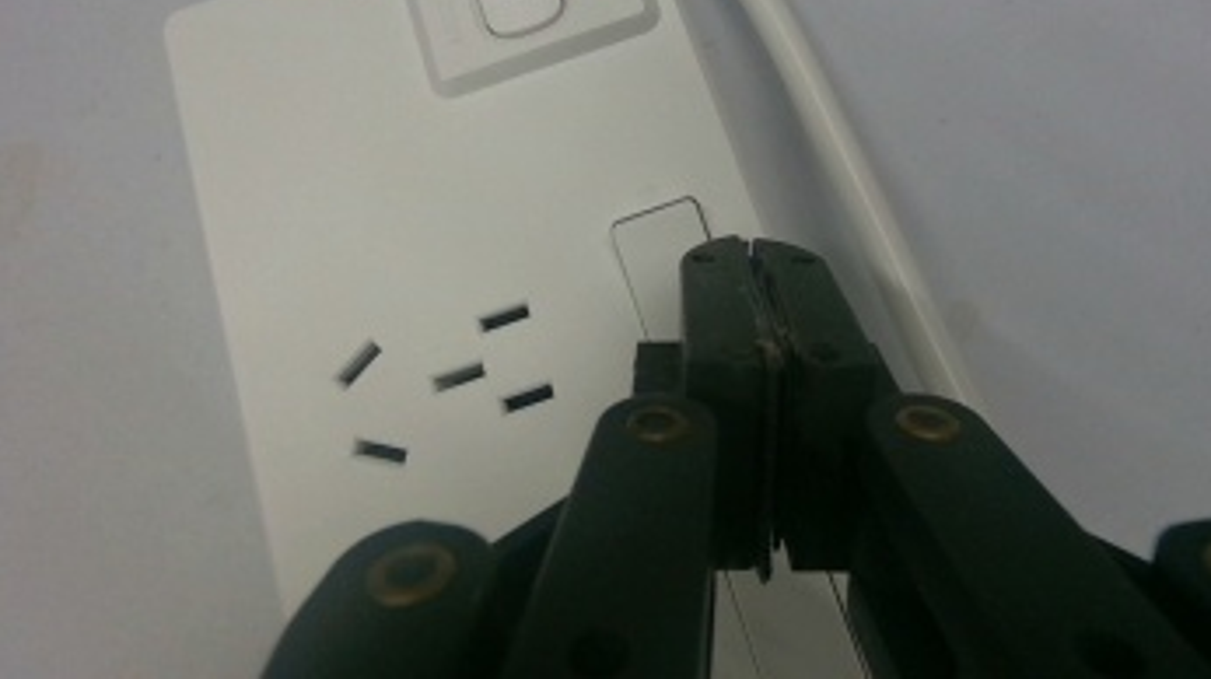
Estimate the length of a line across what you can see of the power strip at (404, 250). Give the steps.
True span ≈ 8.3 cm
Edge pixels: (222, 314), (727, 138)
Apparent span = √((727 - 222)² + (314 - 138)²) = 535 px
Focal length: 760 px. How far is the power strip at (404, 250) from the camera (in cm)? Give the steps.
Distance = focal length · true span / apparent span = 760 · 8.3 / 535 = 11.8 cm
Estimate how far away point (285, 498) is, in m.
0.11
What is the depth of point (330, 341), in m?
0.12
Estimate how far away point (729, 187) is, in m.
0.12
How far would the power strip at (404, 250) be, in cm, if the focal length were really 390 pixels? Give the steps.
Distance = focal length · true span / apparent span = 390 · 8.3 / 535 = 6.1 cm
